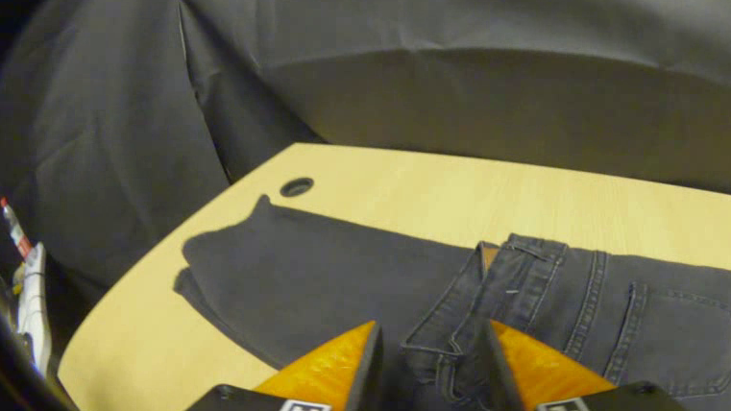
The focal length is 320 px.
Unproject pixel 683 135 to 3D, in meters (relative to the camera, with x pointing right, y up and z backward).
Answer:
(0.397, 0.105, -0.221)

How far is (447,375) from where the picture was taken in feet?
0.521

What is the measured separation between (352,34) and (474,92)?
20.4 cm

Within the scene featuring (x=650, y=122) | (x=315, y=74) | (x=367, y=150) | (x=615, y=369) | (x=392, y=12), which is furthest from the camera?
(x=367, y=150)

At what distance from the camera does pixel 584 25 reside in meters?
0.223

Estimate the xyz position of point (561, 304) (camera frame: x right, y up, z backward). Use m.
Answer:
(0.134, -0.082, -0.174)

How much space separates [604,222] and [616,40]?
25.0cm

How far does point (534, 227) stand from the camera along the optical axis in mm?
294

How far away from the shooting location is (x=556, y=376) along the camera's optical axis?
0.075m

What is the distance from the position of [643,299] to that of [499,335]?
0.149 meters

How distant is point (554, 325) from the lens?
0.536 feet

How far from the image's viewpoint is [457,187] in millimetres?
391

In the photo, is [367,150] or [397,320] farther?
[367,150]

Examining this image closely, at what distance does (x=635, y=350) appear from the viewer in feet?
0.395

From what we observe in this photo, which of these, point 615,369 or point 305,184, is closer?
point 615,369

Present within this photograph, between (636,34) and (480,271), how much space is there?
35.2 cm

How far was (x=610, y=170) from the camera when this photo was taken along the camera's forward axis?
0.323 m
